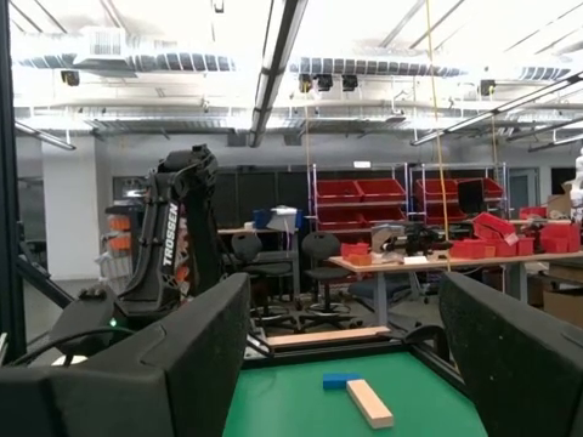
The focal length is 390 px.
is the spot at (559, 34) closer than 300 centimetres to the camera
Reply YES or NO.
NO.

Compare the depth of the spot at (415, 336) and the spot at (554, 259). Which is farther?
spot at (554, 259)

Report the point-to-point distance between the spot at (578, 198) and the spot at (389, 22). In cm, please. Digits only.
231

